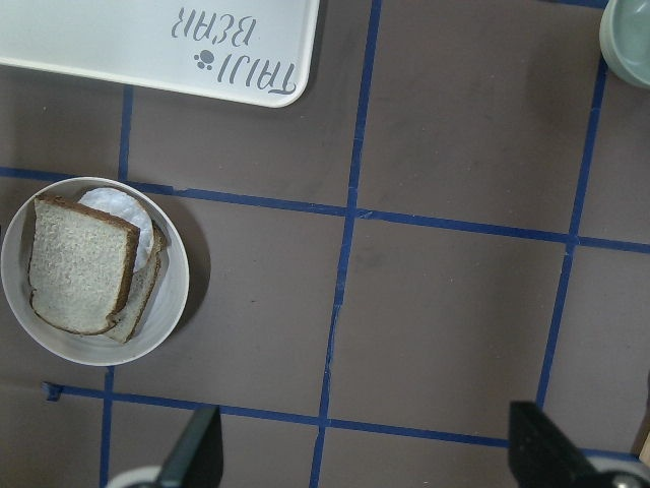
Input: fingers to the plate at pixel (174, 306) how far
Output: 0.380m
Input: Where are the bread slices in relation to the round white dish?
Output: The bread slices are in the round white dish.
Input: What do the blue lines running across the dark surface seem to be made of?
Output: Adhesive tape
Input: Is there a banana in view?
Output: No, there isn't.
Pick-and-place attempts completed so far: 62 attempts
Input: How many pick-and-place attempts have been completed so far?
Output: So far, 62 attempts have been completed.
